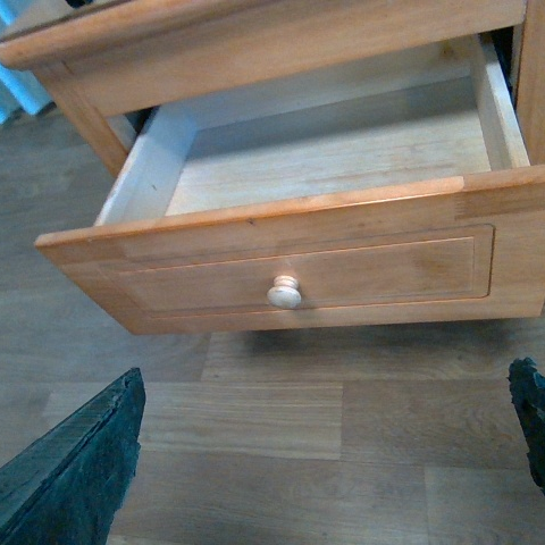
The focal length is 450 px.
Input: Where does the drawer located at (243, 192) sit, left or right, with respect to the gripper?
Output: I'd say left.
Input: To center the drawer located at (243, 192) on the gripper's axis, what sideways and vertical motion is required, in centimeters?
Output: In the gripper's own frame, pointing the fingers straight at the drawer located at (243, 192) calls for a shift of 5.2 cm left and 9.2 cm down.
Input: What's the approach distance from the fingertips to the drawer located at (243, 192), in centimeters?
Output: 38.3 cm forward.
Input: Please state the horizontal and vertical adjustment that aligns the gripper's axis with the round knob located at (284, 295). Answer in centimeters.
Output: It's 0.8 cm left and 10.4 cm down in the gripper's frame.
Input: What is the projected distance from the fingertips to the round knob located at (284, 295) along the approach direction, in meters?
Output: I'd say 0.199 m.
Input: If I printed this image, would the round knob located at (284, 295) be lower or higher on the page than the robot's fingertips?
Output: In the image, the round knob located at (284, 295) appears higher than the robot's fingertips.
